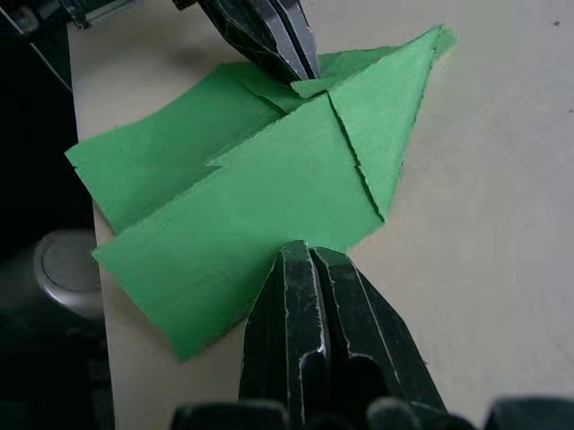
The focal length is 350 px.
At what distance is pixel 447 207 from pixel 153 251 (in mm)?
89

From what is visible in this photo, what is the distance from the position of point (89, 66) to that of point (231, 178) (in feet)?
0.434

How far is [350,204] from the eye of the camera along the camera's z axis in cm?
11.0

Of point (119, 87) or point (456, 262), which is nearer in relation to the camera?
point (456, 262)

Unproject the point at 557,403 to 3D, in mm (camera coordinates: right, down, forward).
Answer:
(31, 22, 40)

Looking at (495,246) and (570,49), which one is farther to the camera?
(570,49)

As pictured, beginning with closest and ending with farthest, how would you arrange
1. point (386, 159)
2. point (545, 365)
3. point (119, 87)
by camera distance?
point (545, 365) → point (386, 159) → point (119, 87)

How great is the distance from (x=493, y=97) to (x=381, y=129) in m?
0.054

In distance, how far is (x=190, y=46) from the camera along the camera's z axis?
169mm

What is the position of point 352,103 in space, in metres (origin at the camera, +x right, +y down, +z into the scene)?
(0.019, -0.032, 0.103)

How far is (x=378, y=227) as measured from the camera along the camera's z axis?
114mm

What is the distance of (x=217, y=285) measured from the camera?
0.329 feet

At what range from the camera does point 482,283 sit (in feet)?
0.318

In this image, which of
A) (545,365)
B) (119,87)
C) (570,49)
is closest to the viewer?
(545,365)

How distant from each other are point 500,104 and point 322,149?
0.073 m

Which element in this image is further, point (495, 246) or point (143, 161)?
point (143, 161)

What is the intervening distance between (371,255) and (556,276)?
0.050m

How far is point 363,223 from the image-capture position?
113mm

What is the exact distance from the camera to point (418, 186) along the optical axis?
0.117 metres

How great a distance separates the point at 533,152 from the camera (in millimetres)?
113

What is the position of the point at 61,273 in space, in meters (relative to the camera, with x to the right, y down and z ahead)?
(-0.170, 0.045, 0.261)

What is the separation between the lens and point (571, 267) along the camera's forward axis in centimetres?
9.4
